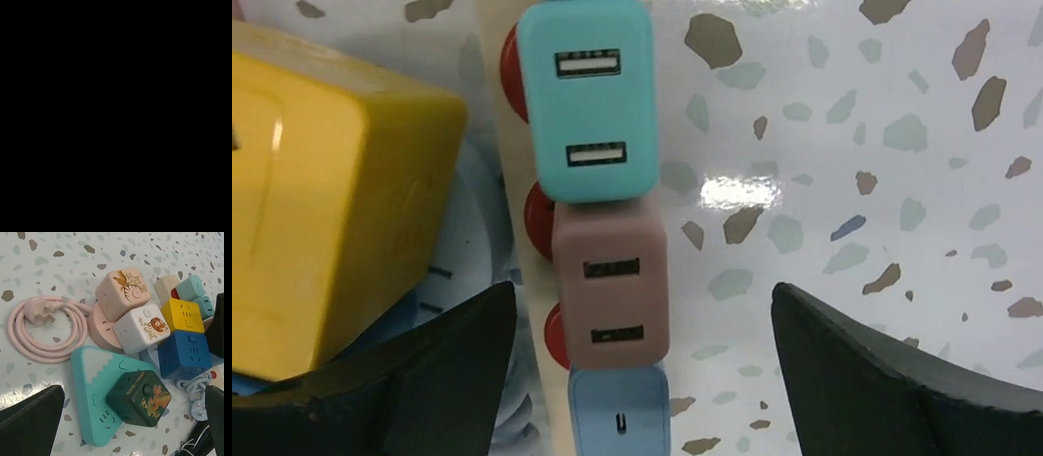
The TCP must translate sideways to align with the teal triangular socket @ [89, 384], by 2.6 inches to the left.
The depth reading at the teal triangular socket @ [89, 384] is 12.5 inches.
